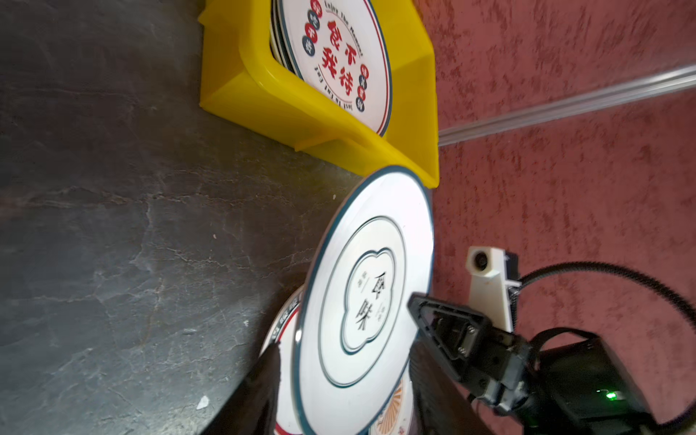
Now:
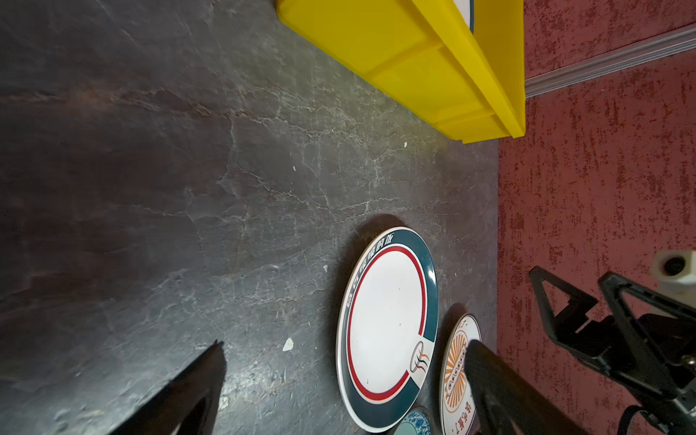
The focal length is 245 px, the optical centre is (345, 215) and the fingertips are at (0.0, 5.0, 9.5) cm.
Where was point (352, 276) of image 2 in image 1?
[272, 327]
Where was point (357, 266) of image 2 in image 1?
[277, 318]
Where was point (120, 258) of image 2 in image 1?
[18, 349]
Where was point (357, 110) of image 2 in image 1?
[283, 174]
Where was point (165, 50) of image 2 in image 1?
[79, 152]
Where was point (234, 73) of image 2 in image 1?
[153, 161]
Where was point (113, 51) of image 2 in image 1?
[24, 161]
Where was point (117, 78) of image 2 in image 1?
[26, 184]
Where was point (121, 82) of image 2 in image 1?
[30, 187]
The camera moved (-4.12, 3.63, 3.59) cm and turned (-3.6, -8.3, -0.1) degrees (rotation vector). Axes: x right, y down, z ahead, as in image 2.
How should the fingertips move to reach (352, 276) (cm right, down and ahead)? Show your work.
Same point in image 1: (272, 327)
Lens distortion: small
Without the rotation = (272, 327) rotated by (3.6, 8.3, 0.1) degrees = (310, 306)
Disparity in x = 310 − 352 = -42 px
Pixels from centre = 310 − 345 = -35 px
Depth = (focal length × move right − pixels from centre × move ahead) ÷ disparity = (245 × (-4.12) − (-35) × 3.59) ÷ (-42) = (-1009.4 − (-125.65)) ÷ (-42) = -883.75 ÷ (-42) = 21.0 cm
Right of the camera ≈ 0.6 cm
Down from the camera ≈ 4.9 cm
From the fingertips = (right, down, depth) − fingertips = (0.6, 4.9, 21.0) − (0.0, 5.0, 9.5) = (0.6, -0.1, 11.5) cm
Would the fingertips close on that exact spot? no
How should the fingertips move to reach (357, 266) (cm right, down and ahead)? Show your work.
Same point in image 1: (277, 318)
Lens distortion: small
Without the rotation = (277, 318) rotated by (3.6, 8.3, 0.1) degrees = (315, 298)
Disparity in x = 315 − 357 = -42 px
Pixels from centre = 315 − 345 = -30 px
Depth = (focal length × move right − pixels from centre × move ahead) ÷ disparity = (245 × (-4.12) − (-30) × 3.59) ÷ (-42) = (-1009.4 − (-107.7)) ÷ (-42) = -901.7 ÷ (-42) = 21.5 cm
Right of the camera ≈ 1.0 cm
Down from the camera ≈ 4.2 cm
From the fingertips = (right, down, depth) − fingertips = (1.0, 4.2, 21.5) − (0.0, 5.0, 9.5) = (1.0, -0.8, 12.0) cm
Would the fingertips close on that exact spot? no
